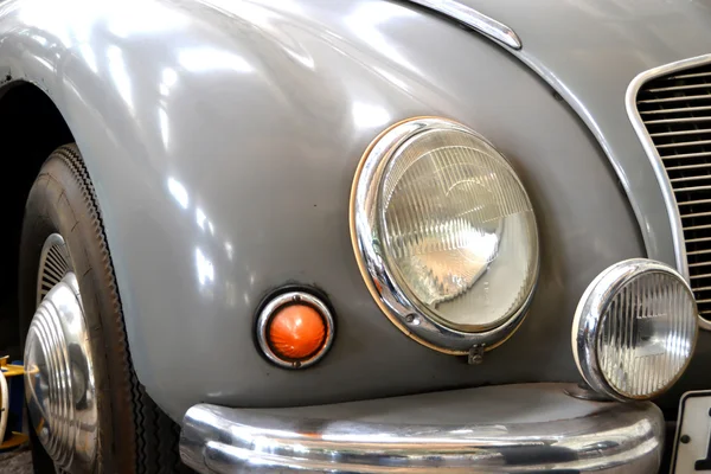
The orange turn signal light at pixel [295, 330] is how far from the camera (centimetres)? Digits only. 117.8
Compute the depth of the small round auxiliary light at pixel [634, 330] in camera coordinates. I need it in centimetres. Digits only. 116.9
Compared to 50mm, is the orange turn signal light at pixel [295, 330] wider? yes
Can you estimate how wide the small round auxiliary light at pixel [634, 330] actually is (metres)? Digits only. 0.130
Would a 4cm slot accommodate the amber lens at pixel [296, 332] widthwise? no
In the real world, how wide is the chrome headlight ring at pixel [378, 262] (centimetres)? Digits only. 20.7
